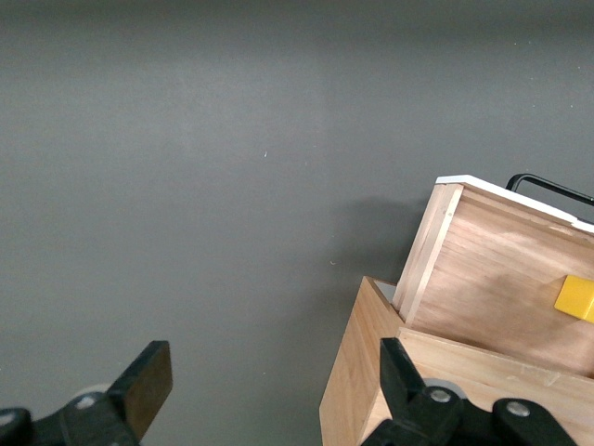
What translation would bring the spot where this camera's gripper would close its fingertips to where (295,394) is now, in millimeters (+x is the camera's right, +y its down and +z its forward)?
(3, 234, 469)

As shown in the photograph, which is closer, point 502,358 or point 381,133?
point 502,358

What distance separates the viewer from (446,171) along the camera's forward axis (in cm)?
57.1

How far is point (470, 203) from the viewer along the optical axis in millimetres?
437

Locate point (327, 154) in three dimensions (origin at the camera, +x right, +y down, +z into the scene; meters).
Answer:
(0.043, -0.113, 0.563)

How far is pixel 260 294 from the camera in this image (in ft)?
1.969

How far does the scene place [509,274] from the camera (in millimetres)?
461

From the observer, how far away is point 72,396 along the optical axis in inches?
24.62

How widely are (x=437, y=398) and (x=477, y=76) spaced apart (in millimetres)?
573

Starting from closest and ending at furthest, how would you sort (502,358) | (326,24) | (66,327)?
1. (502,358)
2. (326,24)
3. (66,327)

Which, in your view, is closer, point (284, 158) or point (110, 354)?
point (284, 158)

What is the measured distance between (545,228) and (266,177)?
1.258 feet

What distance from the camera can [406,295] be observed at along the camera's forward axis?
1.457 feet

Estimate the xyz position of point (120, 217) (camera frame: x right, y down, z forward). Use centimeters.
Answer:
(-28.8, -1.5, 57.4)

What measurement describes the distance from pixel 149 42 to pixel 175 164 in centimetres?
18.2

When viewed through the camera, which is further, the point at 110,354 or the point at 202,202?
the point at 110,354

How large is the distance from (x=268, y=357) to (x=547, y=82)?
629 mm

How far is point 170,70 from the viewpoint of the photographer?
536 mm

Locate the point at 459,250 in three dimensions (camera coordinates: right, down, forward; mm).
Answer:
(204, 30, 456)

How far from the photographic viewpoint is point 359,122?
21.84 inches

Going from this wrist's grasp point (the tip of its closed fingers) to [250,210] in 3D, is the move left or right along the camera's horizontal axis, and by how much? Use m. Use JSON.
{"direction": "left", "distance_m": 0.069}

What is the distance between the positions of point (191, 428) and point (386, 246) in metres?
0.474

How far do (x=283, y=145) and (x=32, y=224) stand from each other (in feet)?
1.384

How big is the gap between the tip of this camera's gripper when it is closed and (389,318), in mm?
294

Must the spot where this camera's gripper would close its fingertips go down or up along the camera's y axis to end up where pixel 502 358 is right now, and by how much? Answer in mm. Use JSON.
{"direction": "down", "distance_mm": 83}

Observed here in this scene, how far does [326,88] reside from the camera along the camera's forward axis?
54.5cm

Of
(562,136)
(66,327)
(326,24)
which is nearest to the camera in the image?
(326,24)
